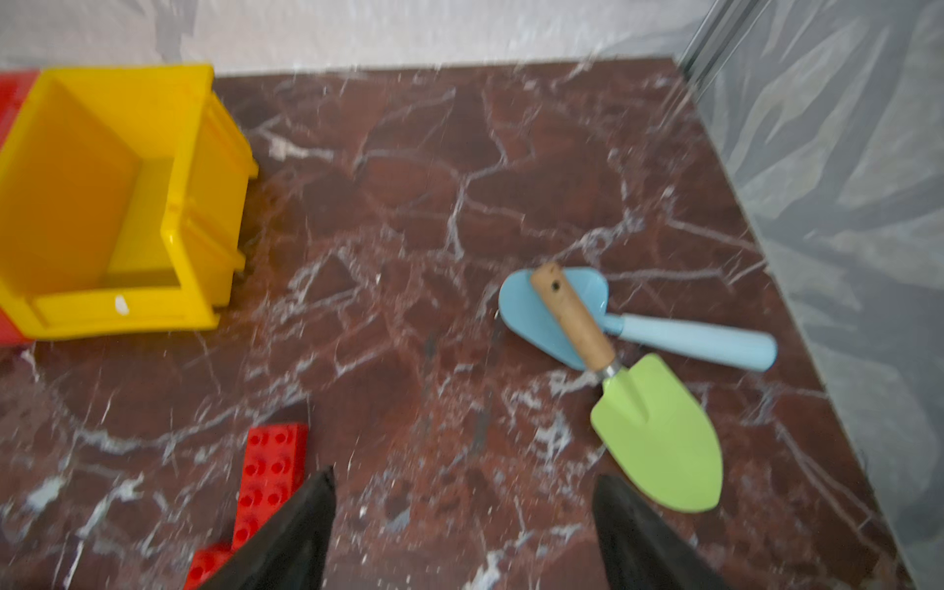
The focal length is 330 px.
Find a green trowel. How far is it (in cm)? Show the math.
Position in the image: (659, 434)
Endpoints: (591, 411), (663, 361)
Span in the image = √((663 − 591)² + (411 − 361)²) = 88 px
Physical span ≈ 6.6 cm
Distance from the camera = focal length × physical span ÷ span in the image = 330 × 6.6 ÷ 88 = 24.8 cm
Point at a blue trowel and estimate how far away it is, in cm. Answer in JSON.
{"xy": [531, 313], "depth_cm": 24.9}
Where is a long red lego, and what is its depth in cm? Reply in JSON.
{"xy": [274, 469], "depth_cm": 20.9}
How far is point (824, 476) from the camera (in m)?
0.234
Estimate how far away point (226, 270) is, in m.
0.258
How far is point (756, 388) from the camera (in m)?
0.254
